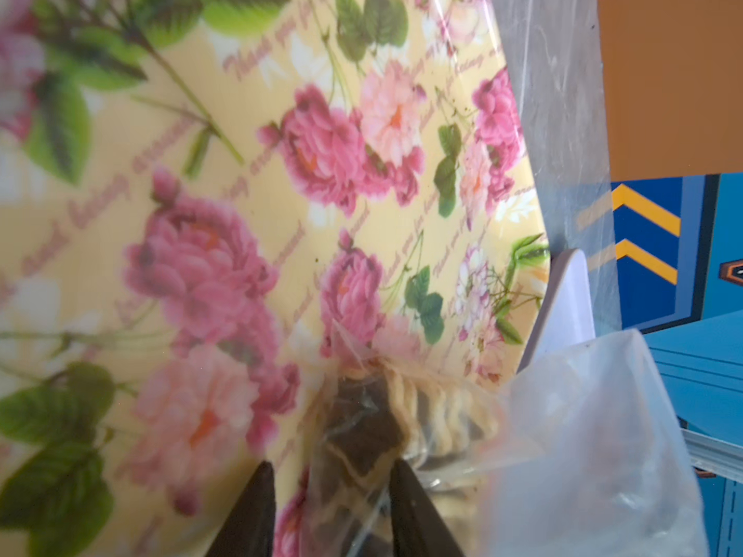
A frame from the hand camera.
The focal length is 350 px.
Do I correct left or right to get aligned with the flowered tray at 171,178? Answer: left
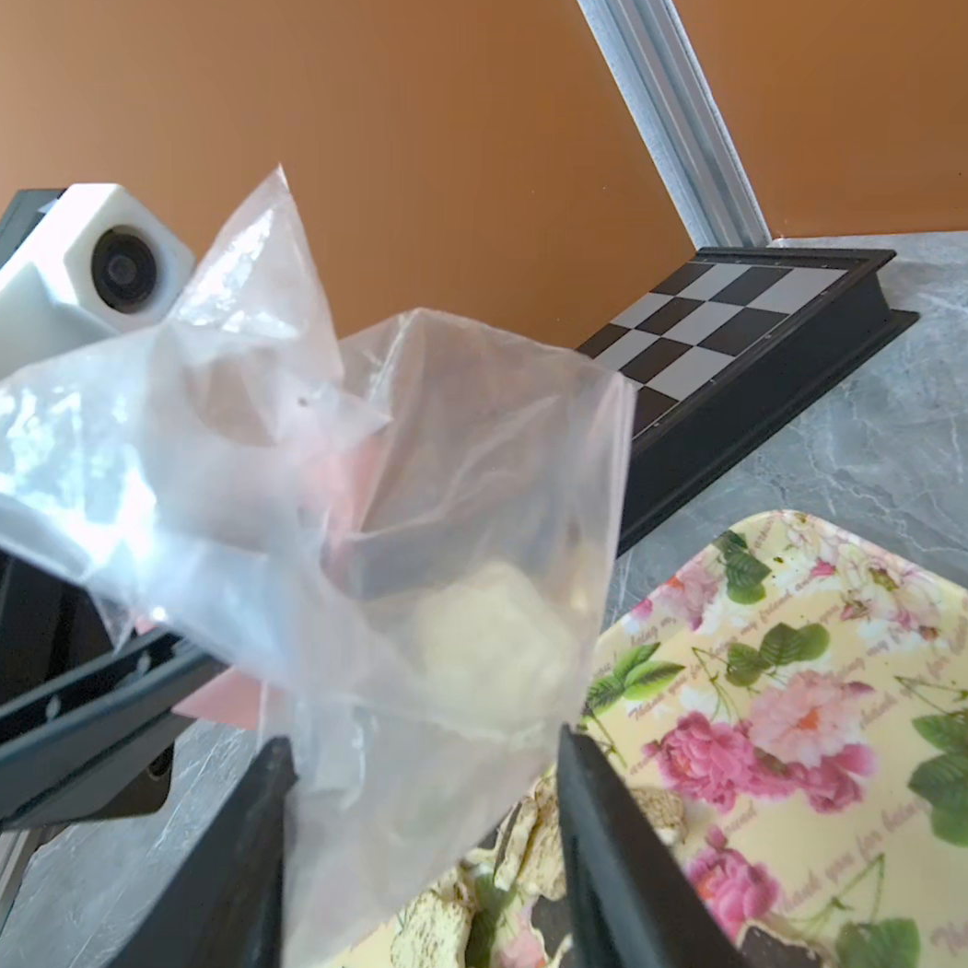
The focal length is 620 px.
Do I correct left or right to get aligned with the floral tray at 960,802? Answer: right
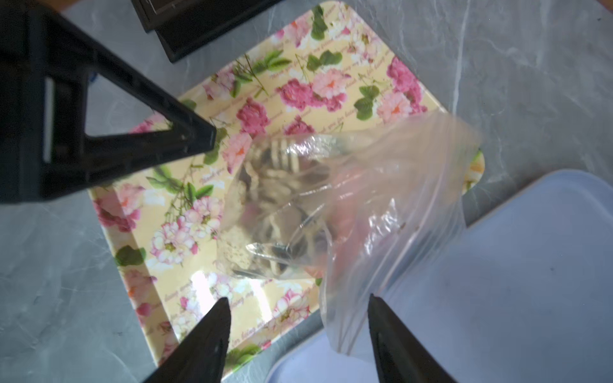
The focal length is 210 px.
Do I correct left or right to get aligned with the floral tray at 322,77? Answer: right
